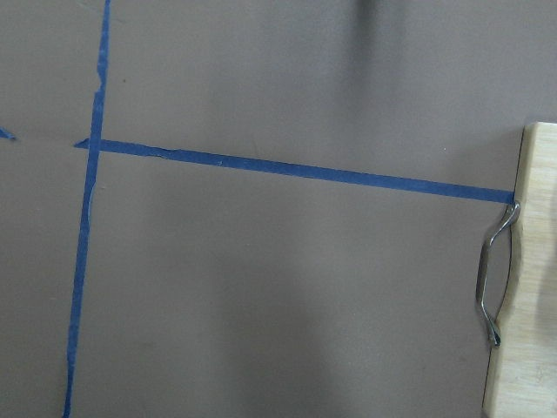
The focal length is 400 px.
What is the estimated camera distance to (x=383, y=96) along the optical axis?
329 mm

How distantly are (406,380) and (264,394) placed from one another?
0.123m

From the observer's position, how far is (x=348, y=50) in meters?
0.330

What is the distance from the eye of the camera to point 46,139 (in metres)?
0.357

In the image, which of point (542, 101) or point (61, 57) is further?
point (61, 57)

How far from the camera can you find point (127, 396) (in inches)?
14.25

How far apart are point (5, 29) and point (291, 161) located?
0.920 feet

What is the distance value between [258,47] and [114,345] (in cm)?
29.0

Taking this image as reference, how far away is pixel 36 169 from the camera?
359 millimetres

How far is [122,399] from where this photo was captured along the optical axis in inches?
14.27

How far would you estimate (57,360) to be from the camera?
14.42 inches

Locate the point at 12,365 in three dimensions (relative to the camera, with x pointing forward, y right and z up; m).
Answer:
(0.371, -0.247, -0.146)

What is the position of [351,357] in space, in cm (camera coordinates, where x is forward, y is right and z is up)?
(34.3, 6.1, -12.8)

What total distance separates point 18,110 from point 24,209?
8.9 centimetres

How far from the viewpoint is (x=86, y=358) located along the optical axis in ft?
1.193

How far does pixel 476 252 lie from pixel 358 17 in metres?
0.215

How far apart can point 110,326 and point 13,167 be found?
167 millimetres

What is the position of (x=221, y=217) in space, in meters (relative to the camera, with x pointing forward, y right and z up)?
(0.346, -0.050, -0.008)

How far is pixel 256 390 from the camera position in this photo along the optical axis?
351mm
